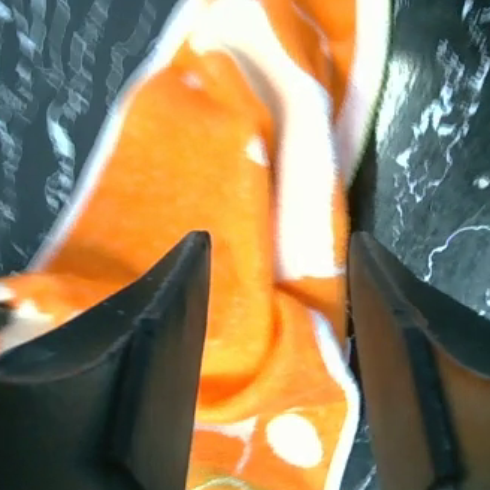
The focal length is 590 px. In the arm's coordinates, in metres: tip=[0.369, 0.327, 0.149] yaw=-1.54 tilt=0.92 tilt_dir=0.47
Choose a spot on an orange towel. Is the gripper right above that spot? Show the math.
Orange towel: at (235, 133)
Going straight down, the gripper lands at: (428, 194)
Offset right in the picture ~ -0.079 m
Offset up in the picture ~ 0.028 m
Picture right, in the arm's axes = (cos(yaw), sin(yaw)) = (cos(-1.54), sin(-1.54)) = (0.031, -1.000)
Picture up, in the arm's axes = (-sin(yaw), cos(yaw)) = (1.000, 0.031)
Move = offset right * picture right + offset up * picture up = -0.079 * (0.031, -1.000) + 0.028 * (1.000, 0.031) = (0.026, 0.080) m
Goal = tip + move = (0.369, 0.327) + (0.026, 0.080) = (0.395, 0.407) m
Distance to move = sqrt(0.026**2 + 0.080**2) = 0.084 m
Lined up (within 0.02 m)? 0.084 >= 0.02, so no
